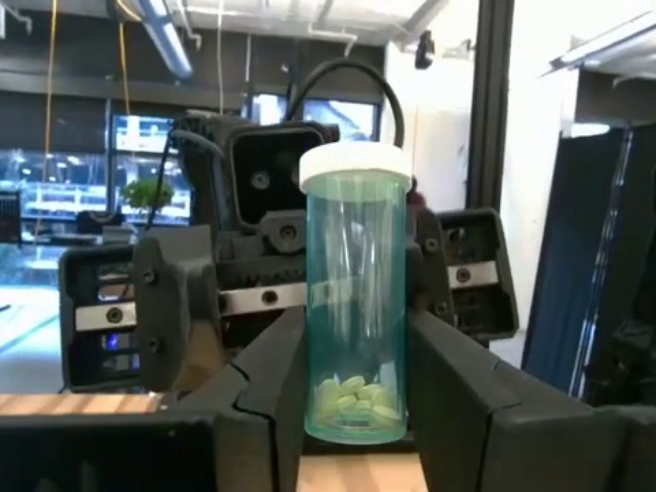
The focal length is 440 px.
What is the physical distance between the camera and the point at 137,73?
3864 mm

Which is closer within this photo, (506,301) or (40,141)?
(506,301)

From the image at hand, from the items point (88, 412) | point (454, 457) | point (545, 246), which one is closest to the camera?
point (454, 457)

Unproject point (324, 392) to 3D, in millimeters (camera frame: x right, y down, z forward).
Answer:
(-1, 32, 95)

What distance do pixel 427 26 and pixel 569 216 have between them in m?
2.107

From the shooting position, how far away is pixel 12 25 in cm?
363.0

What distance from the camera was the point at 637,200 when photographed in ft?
8.511

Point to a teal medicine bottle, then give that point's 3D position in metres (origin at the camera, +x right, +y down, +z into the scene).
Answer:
(354, 293), at (0.006, 0.010, 0.096)

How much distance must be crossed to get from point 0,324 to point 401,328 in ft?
13.754

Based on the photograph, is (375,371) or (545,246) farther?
(545,246)

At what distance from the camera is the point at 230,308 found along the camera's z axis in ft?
0.575

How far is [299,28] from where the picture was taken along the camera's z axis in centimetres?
406.5

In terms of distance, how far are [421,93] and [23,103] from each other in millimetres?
3484

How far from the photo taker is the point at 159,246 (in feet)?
0.523

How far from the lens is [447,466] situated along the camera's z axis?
7.4cm

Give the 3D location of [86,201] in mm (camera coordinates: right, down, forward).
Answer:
(-2123, -389, 3785)

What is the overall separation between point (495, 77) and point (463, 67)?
12.374 ft

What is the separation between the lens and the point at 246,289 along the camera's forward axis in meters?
0.179
